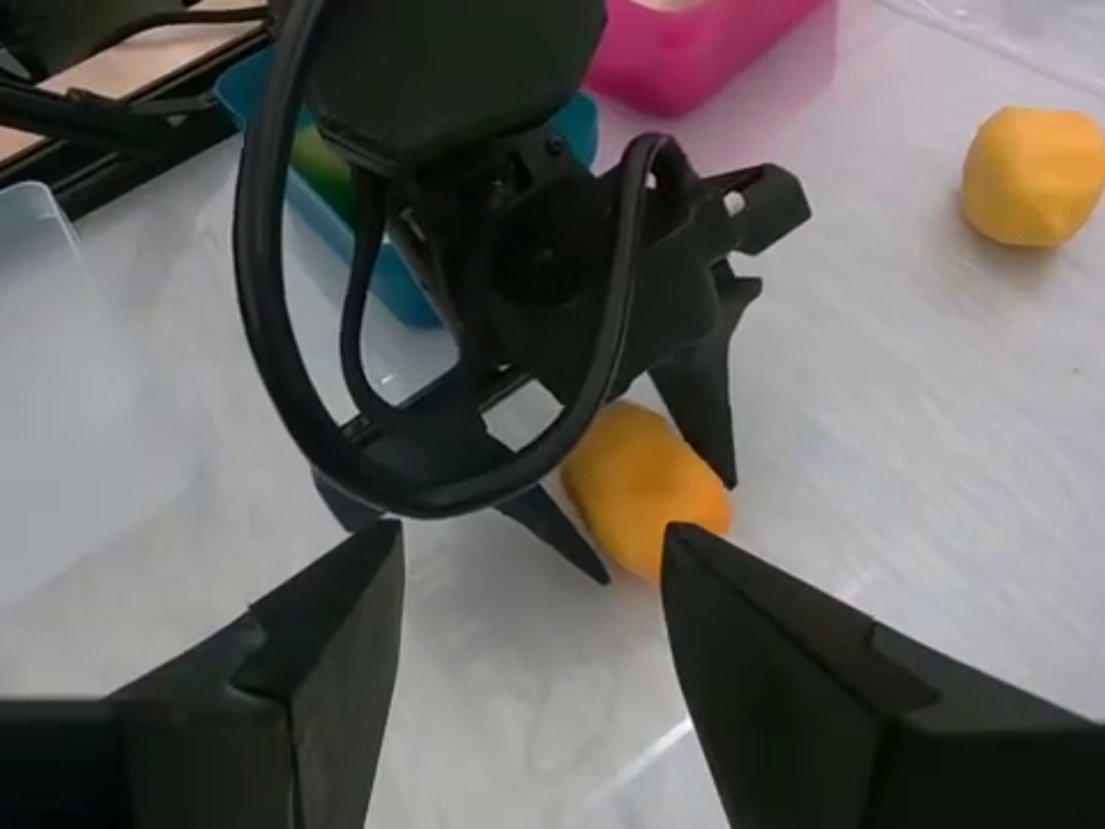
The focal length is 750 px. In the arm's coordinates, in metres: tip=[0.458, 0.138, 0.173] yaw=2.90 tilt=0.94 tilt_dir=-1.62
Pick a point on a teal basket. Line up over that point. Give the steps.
Teal basket: at (238, 88)
Going straight down, the gripper lands at: (630, 738)
Offset right in the picture ≈ -0.167 m
Offset up in the picture ≈ 0.319 m
Picture right, in the arm's axes = (cos(yaw), sin(yaw)) = (cos(2.90), sin(2.90)) = (-0.971, 0.239)
Picture up, in the arm's axes = (-sin(yaw), cos(yaw)) = (-0.239, -0.971)
Move = offset right * picture right + offset up * picture up = -0.167 * (-0.971, 0.239) + 0.319 * (-0.239, -0.971) = (0.086, -0.350) m
Target = tip + move = (0.458, 0.138) + (0.086, -0.350) = (0.544, -0.212) m
Length of the move = sqrt(0.086^2 + (-0.350)^2) = 0.360 m
Lined up already (within 0.02 m)? 0.360 >= 0.02, so no
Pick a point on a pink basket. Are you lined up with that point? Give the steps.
Pink basket: at (673, 56)
Going straight down, the gripper lands at: (630, 738)
Offset right in the picture ≈ 0.059 m
Offset up in the picture ≈ 0.315 m
Picture right, in the arm's axes = (cos(yaw), sin(yaw)) = (cos(2.90), sin(2.90)) = (-0.971, 0.239)
Picture up, in the arm's axes = (-sin(yaw), cos(yaw)) = (-0.239, -0.971)
Move = offset right * picture right + offset up * picture up = 0.059 * (-0.971, 0.239) + 0.315 * (-0.239, -0.971) = (-0.133, -0.292) m
Target = tip + move = (0.458, 0.138) + (-0.133, -0.292) = (0.325, -0.154) m
Length of the move = sqrt((-0.133)^2 + (-0.292)^2) = 0.321 m
Lined up (within 0.02 m)? 0.321 >= 0.02, so no
